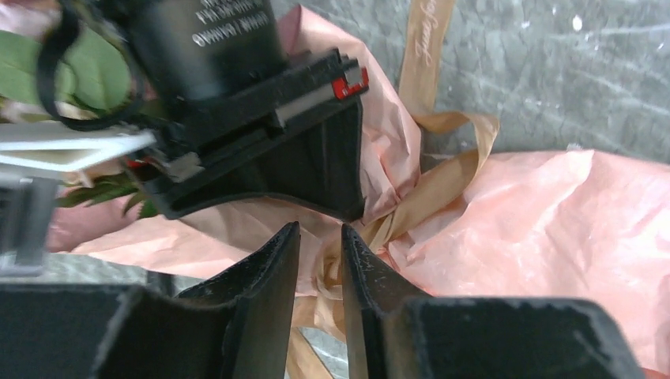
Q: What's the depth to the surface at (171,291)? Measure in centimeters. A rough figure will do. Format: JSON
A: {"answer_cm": 25}
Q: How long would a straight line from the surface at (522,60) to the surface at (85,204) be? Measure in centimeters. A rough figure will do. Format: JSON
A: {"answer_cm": 28}
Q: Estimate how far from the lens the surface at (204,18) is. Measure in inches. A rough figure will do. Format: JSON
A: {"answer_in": 4}
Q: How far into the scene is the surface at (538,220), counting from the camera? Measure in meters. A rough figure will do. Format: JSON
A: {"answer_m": 0.16}
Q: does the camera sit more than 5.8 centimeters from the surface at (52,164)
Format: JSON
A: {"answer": true}
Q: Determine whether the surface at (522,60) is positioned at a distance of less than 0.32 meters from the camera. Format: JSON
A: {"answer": true}
